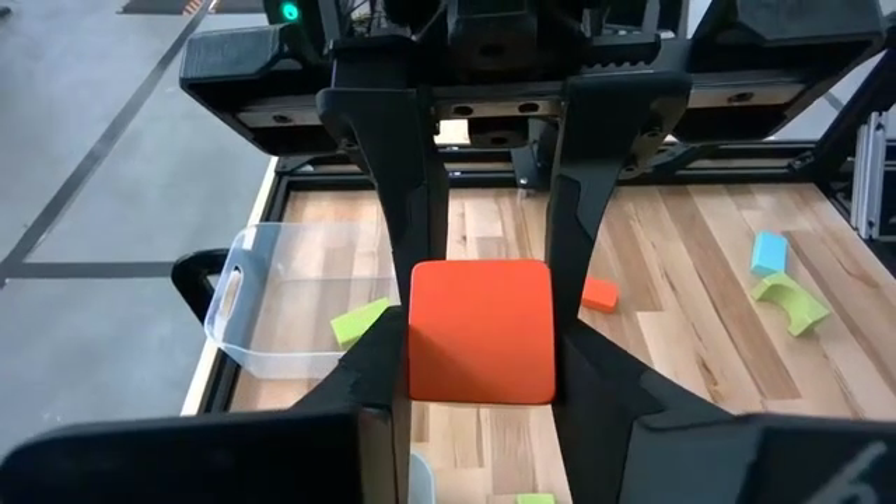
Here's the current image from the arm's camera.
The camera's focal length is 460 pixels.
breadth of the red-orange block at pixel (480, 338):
2.9 cm
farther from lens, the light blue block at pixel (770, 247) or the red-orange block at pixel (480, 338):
the light blue block
